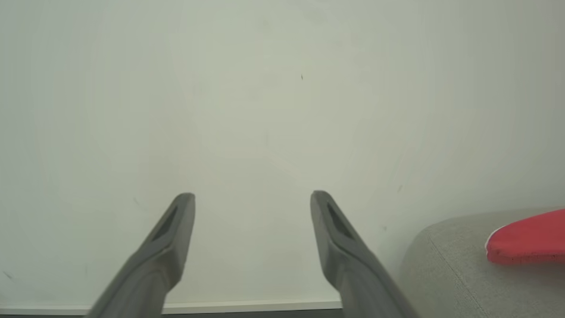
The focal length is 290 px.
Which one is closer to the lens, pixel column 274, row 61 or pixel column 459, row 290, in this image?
Pixel column 459, row 290

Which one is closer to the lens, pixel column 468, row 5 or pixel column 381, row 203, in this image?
Pixel column 468, row 5

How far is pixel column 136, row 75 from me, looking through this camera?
Approximately 21.7 in

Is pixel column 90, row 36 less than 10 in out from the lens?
No

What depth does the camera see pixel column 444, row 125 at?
Approximately 22.3 in

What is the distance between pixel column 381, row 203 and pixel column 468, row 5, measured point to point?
Approximately 14.9 in

